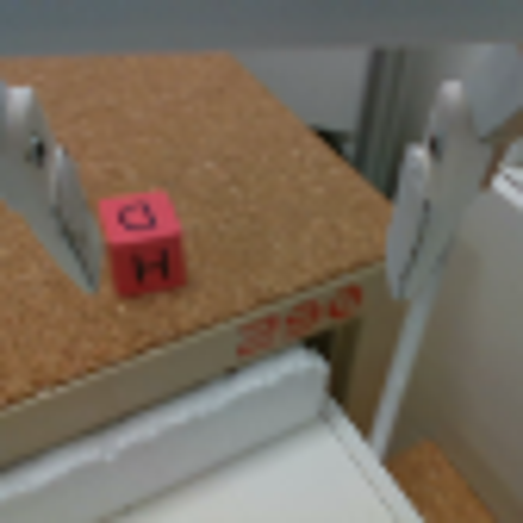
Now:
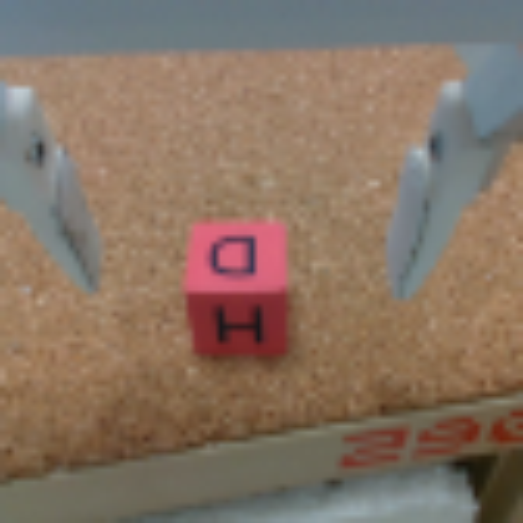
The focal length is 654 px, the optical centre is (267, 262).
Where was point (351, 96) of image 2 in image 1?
[175, 104]
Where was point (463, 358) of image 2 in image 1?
[302, 263]
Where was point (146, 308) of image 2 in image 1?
[69, 275]
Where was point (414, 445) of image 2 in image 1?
[282, 328]
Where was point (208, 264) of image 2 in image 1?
[119, 225]
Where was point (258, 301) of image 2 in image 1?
[164, 245]
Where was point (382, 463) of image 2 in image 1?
[263, 347]
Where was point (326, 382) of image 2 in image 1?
[217, 296]
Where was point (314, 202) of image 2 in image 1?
[172, 183]
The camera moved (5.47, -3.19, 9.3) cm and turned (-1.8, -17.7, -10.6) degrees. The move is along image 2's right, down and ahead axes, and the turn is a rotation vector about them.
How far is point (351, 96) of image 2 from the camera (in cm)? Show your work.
Same point in image 1: (175, 104)
Lens distortion: small
Without the rotation = (175, 104) rotated by (1.8, 17.7, 10.6) degrees = (411, 85)
Shift in x = 411 − 351 = 60 px
Pixels from centre = 411 − 267 = 144 px
Depth = (focal length × move right − pixels from centre × move ahead) ÷ shift = (654 × 5.47 − 144 × 9.3) ÷ 60 = (3577.38 − 1339.2) ÷ 60 = 2238.18 ÷ 60 = 37.3 cm
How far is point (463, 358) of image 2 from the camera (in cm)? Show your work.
Same point in image 1: (302, 263)
Lens distortion: small
Without the rotation = (302, 263) rotated by (1.8, 17.7, 10.6) degrees = (515, 268)
Shift in y = 268 − 358 = -90 px
Pixels from centre = 268 − 262 = 6 px
Depth = (focal length × move down − pixels from centre × move ahead) ÷ shift = (654 × (-3.19) − 6 × 9.3) ÷ (-90) = (-2086.26 − 55.8) ÷ (-90) = -2142.06 ÷ (-90) = 23.8 cm
